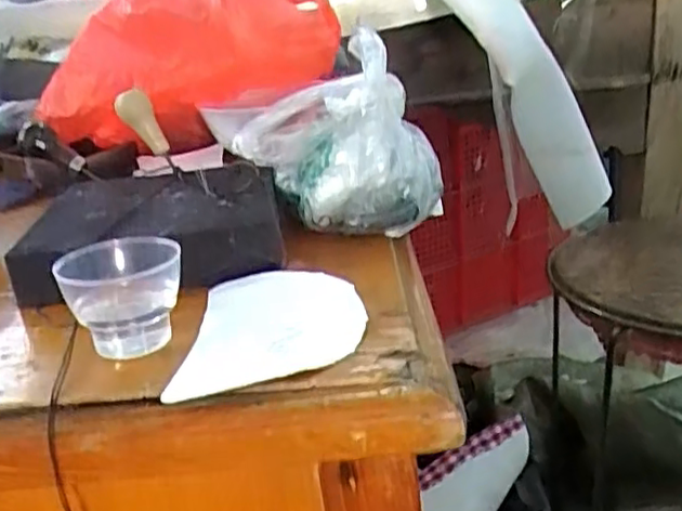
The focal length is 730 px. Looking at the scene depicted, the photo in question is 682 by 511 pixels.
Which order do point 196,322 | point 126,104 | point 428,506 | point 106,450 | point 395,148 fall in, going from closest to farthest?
point 106,450, point 196,322, point 395,148, point 126,104, point 428,506

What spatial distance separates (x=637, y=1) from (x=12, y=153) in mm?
737

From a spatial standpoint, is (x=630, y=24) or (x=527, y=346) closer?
(x=630, y=24)

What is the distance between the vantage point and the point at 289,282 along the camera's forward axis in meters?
0.377

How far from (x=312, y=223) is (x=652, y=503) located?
0.628 meters

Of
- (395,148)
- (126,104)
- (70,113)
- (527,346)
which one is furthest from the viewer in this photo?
(527,346)

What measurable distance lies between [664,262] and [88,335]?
555 millimetres

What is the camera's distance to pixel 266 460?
0.985 ft

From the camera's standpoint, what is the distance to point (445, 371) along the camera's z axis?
0.316 m

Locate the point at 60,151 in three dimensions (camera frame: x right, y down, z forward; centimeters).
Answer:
(-18.9, -7.0, 48.9)

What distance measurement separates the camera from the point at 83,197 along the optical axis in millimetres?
502

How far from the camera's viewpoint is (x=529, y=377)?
3.116ft

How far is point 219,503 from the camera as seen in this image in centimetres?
31.3

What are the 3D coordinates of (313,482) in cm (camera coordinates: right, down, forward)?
(-1.2, 9.7, 31.0)

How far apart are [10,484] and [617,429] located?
0.726 m

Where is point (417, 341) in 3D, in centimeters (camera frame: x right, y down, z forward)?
(3.5, 3.9, 33.0)

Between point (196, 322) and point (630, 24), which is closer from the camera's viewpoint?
point (196, 322)

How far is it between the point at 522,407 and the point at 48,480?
70.4 centimetres

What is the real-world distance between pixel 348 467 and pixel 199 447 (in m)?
0.068

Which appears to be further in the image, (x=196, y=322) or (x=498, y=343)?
(x=498, y=343)

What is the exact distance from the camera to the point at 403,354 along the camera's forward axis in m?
0.319

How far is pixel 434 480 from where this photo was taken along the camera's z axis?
0.799 meters

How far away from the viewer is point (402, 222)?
44.1 centimetres
